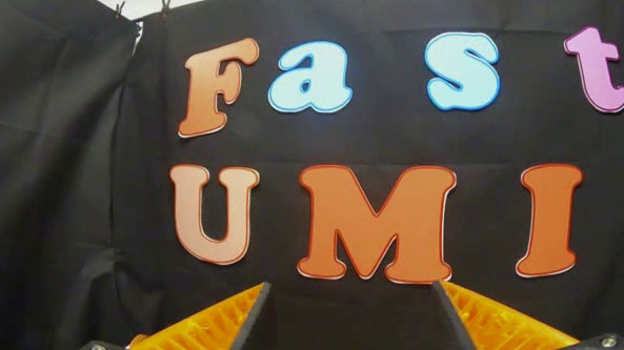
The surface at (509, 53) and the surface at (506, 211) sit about 45.4cm from each other.
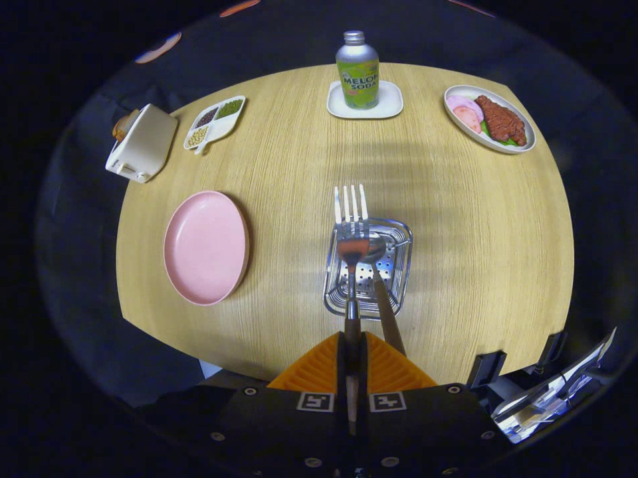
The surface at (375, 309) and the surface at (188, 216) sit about 36.3cm from each other.
